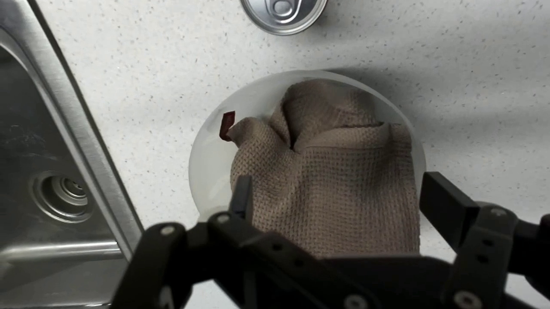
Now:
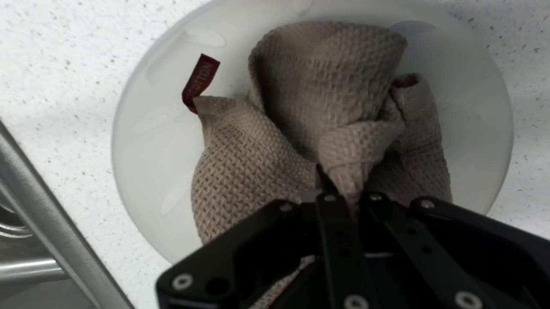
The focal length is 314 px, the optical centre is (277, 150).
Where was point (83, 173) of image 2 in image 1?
[148, 171]
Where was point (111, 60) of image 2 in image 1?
[180, 96]
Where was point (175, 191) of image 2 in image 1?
[218, 185]
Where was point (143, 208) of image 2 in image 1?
[200, 193]
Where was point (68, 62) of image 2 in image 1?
[151, 96]
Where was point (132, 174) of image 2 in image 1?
[197, 171]
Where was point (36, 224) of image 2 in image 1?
[106, 206]
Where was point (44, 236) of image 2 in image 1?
[110, 216]
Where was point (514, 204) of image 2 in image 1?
hidden
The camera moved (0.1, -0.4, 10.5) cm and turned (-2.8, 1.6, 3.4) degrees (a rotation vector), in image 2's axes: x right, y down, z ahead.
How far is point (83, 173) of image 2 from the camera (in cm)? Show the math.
Same point in image 1: (148, 171)
Lens distortion: small
Without the rotation = (148, 171) rotated by (2.8, -1.6, -3.4) degrees = (139, 164)
Shift in x = 139 - 83 = 56 px
Pixels from centre = 139 - 277 = -138 px
Depth = (focal length * move right - pixels from centre * move ahead) / shift = (314 * 0.1 - (-138) * 10.5) / 56 = (31.4 - (-1449)) / 56 = 1480.4 / 56 = 26.4 cm
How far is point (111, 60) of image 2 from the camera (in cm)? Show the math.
Same point in image 1: (180, 96)
Lens distortion: small
Without the rotation = (180, 96) rotated by (2.8, -1.6, -3.4) degrees = (166, 86)
Shift in x = 166 - 111 = 55 px
Pixels from centre = 166 - 277 = -111 px
Depth = (focal length * move right - pixels from centre * move ahead) / shift = (314 * 0.1 - (-111) * 10.5) / 55 = (31.4 - (-1165.5)) / 55 = 1196.9 / 55 = 21.8 cm
